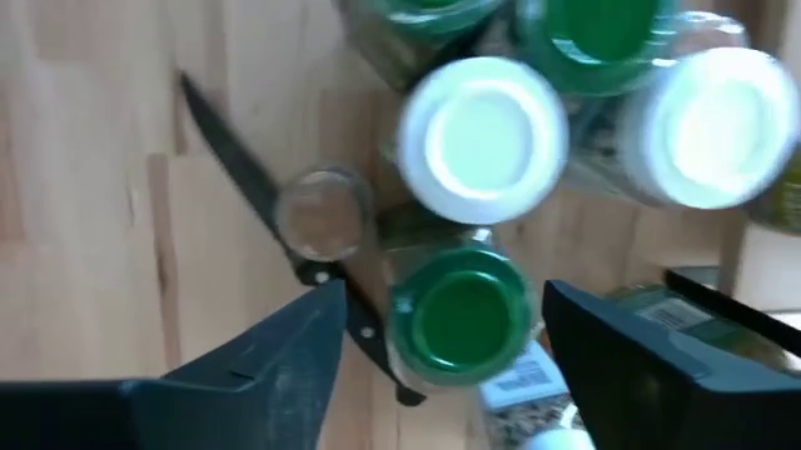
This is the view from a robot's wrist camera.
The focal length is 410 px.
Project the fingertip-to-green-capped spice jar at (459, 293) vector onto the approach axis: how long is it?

Approximately 0.6 centimeters.

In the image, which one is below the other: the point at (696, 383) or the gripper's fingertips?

The point at (696, 383) appears below the gripper's fingertips in the image.

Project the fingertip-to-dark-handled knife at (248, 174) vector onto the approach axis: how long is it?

Approximately 10.3 centimeters.

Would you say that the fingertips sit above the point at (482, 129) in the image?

No.

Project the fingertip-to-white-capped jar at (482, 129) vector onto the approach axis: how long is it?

Approximately 1.3 centimeters.

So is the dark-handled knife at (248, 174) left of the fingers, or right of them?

Left, as far as I can tell.

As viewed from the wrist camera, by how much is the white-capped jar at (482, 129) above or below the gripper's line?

Move 4.2 centimeters up.

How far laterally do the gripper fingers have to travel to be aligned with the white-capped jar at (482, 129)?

Roughly 0.9 centimeters right.

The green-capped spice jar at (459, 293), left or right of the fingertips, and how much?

I'd say 0.4 centimeters right.

